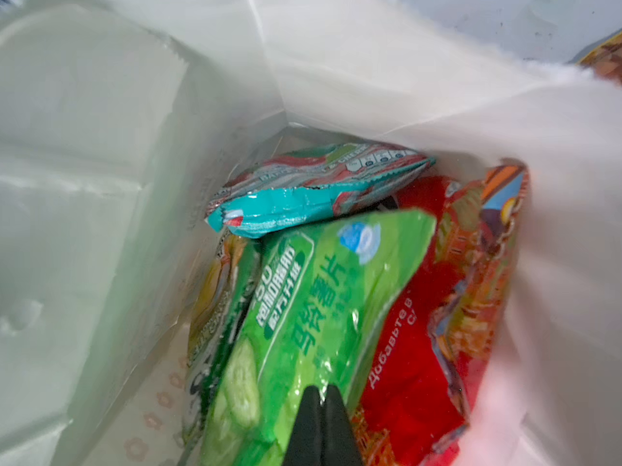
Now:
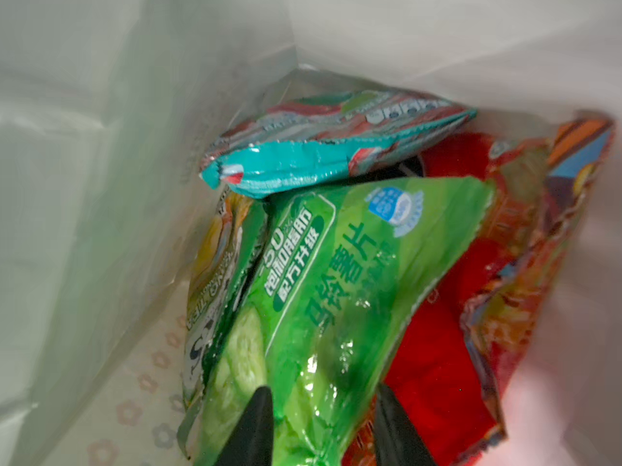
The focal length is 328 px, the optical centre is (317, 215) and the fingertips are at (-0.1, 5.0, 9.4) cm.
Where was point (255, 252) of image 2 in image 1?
[248, 288]
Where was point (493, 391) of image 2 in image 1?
[458, 390]
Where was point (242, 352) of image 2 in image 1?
[238, 382]
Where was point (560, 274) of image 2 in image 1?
[504, 286]
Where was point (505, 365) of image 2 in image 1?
[473, 372]
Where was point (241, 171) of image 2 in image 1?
[241, 215]
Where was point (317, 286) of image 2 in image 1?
[300, 312]
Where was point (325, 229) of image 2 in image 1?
[306, 262]
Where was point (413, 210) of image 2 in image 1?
[373, 241]
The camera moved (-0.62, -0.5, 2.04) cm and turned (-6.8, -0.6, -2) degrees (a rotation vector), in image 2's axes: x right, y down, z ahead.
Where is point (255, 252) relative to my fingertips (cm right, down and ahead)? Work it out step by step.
In image 1: (248, 288)
Lens distortion: small, but non-square pixels can throw off triangulation
Depth ≈ 16.1 cm
Right of the camera = (x − centre x) × depth / focal length = (255 − 317) × 16.1 / 328 = -3.0 cm
Down from the camera = (y − centre y) × depth / focal length = (252 − 215) × 16.1 / 328 = 1.8 cm
Offset = (right, down, depth) − fingertips = (-3.0, 1.8, 16.1) − (-0.1, 5.0, 9.4) = (-2.9, -3.2, 6.7) cm
Is that point where the fingertips would close? no
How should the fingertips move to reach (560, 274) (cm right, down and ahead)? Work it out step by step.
In image 1: (504, 286)
Lens distortion: small
Without the rotation = (504, 286) rotated by (6.8, 0.6, 2) degrees = (503, 253)
Shift in x = 503 − 560 = -57 px
Pixels from centre = 503 − 317 = 186 px
Depth = (focal length × move right − pixels from centre × move ahead) / shift = (328 × (-0.62) − 186 × 2.04) / (-57) = (-203.36 − 379.44) / (-57) = -582.8 / (-57) = 10.2 cm
Right of the camera = (x − centre x) × depth / focal length = (560 − 317) × 10.2 / 328 = 7.6 cm
Down from the camera = (y − centre y) × depth / focal length = (274 − 215) × 10.2 / 328 = 1.8 cm
Offset = (right, down, depth) − fingertips = (7.6, 1.8, 10.2) − (-0.1, 5.0, 9.4) = (7.7, -3.2, 0.8) cm
Is that point where the fingertips would close? no
